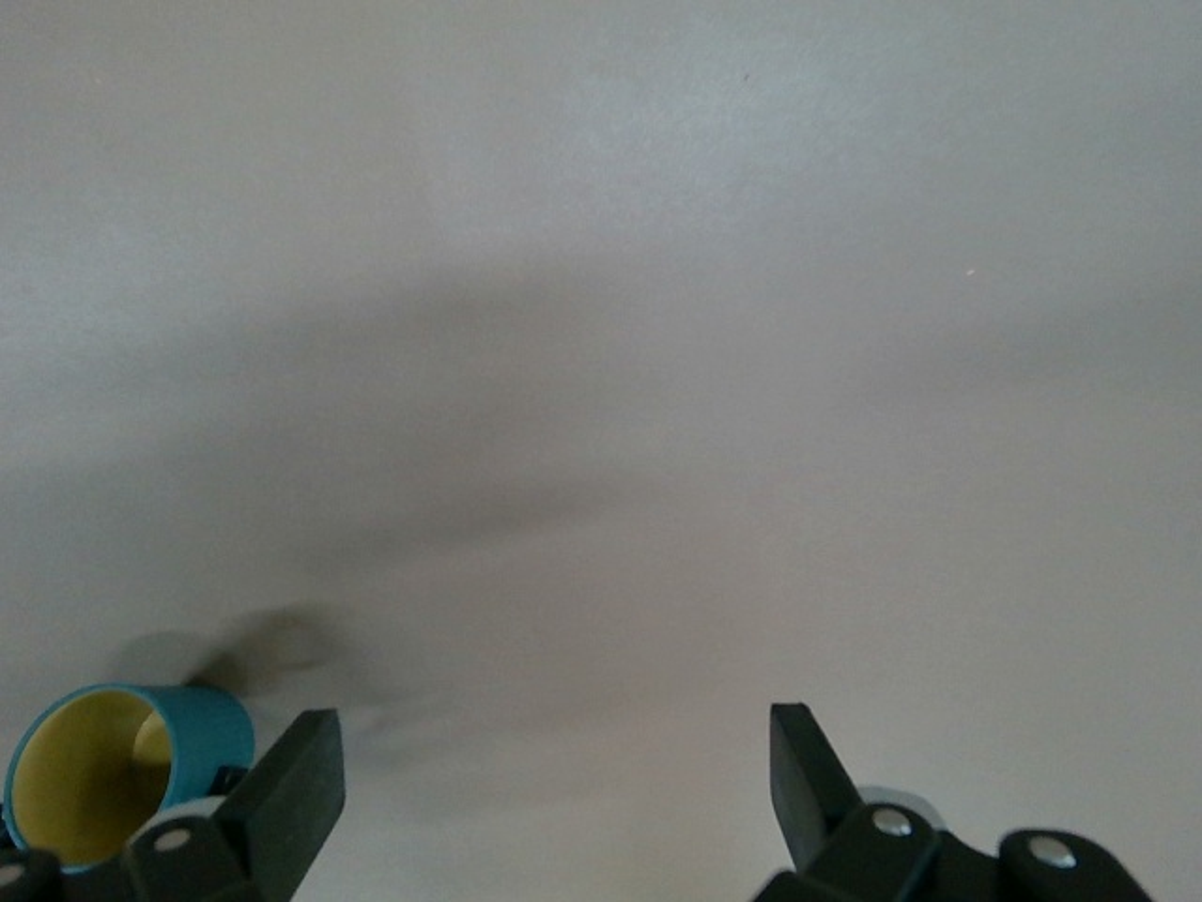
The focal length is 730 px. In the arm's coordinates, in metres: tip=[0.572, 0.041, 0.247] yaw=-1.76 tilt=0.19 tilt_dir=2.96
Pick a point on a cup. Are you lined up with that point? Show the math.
Cup: pixel (115, 771)
Going straight down, the gripper lands at: (580, 427)
Offset right in the picture ≈ -0.276 m
Offset up in the picture ≈ -0.192 m
Picture right, in the arm's axes = (cos(yaw), sin(yaw)) = (cos(-1.76), sin(-1.76)) = (-0.188, -0.982)
Picture up, in the arm's axes = (-sin(yaw), cos(yaw)) = (0.982, -0.188)
Move = offset right × picture right + offset up × picture up = -0.276 × (-0.188, -0.982) + (-0.192) × (0.982, -0.188) = (-0.137, 0.307) m
Target = tip + move = (0.572, 0.041) + (-0.137, 0.307) = (0.435, 0.348) m
Length of the move = √((-0.137)² + 0.307²) = 0.336 m
Lined up (within 0.02 m)? 0.336 ≥ 0.02, so no
